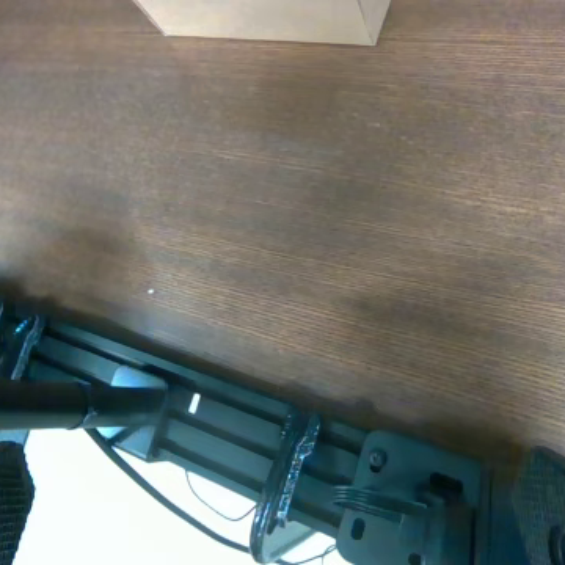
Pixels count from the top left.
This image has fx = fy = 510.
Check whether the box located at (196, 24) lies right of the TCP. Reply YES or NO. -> NO.
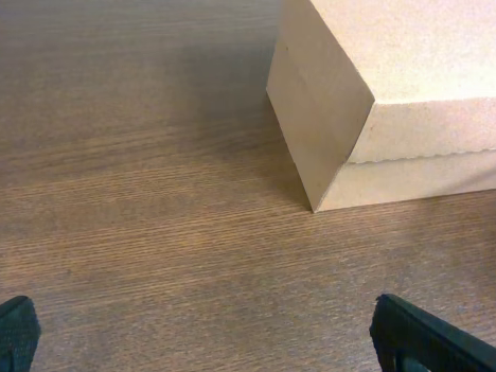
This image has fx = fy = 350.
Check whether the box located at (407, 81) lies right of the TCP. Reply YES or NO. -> YES.
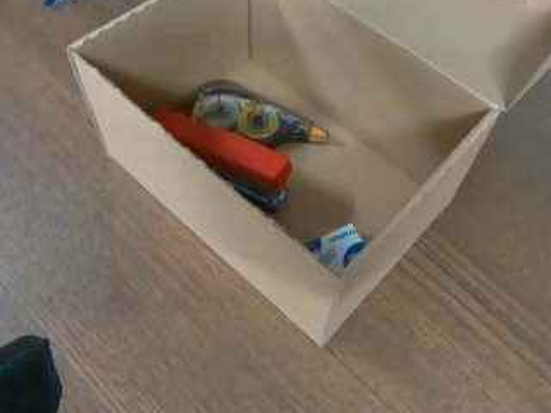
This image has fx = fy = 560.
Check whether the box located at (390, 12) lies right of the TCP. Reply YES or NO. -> YES.
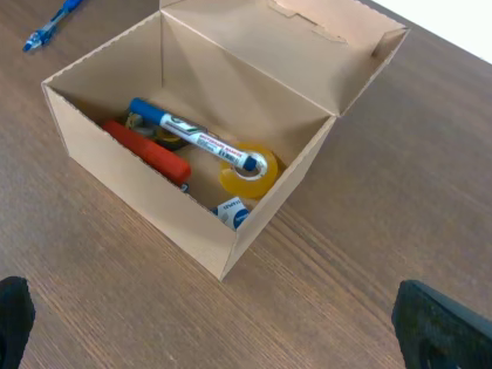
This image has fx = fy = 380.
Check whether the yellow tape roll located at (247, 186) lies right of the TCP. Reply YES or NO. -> YES.
